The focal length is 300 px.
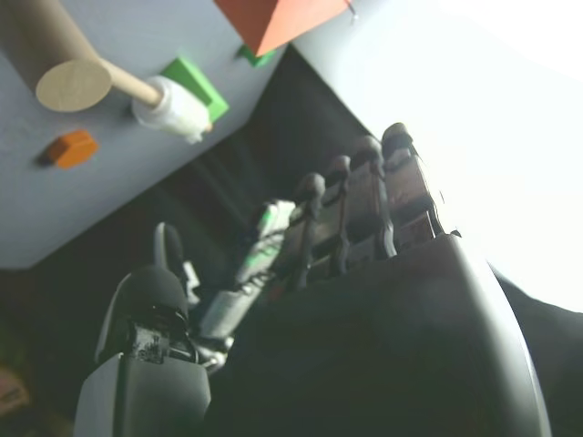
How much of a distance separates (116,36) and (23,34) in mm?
135

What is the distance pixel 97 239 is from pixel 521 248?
111.1 centimetres

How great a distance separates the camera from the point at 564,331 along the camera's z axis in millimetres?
806

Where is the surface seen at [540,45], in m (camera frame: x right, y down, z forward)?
(0.383, -0.313, 0.491)

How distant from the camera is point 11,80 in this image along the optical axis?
21.5cm

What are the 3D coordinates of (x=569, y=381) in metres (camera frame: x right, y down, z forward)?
(0.706, 0.410, 0.802)

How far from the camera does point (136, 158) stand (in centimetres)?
52.3

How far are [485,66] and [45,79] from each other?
25.17 inches

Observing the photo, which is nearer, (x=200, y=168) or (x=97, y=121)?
(x=97, y=121)

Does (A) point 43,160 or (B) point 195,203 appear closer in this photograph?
(A) point 43,160

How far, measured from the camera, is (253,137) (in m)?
0.947

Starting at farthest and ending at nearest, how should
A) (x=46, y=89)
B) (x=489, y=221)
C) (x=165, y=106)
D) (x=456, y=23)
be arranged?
(x=489, y=221) > (x=456, y=23) > (x=165, y=106) > (x=46, y=89)

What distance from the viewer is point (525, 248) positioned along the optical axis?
2.383ft

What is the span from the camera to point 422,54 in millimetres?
573

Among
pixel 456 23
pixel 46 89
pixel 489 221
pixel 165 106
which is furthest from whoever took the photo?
pixel 489 221

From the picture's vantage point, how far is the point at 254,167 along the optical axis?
948 millimetres

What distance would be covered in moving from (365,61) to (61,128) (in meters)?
0.551

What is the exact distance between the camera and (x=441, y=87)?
1.952 ft

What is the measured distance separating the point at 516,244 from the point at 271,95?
29.36 inches

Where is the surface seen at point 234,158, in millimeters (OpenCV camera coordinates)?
(-238, -227, 924)

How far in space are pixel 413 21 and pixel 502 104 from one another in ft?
0.748

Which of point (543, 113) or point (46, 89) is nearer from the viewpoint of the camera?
point (46, 89)

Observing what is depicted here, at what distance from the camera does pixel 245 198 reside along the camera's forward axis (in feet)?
3.084
